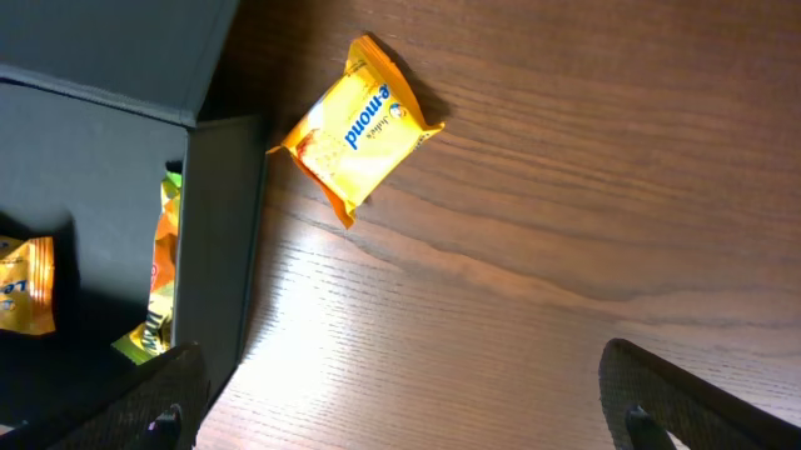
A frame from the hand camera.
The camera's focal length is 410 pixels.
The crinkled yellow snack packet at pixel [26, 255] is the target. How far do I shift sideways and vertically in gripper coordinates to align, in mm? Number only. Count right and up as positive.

[-217, -43]

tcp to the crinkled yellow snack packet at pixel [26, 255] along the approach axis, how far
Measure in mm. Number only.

132

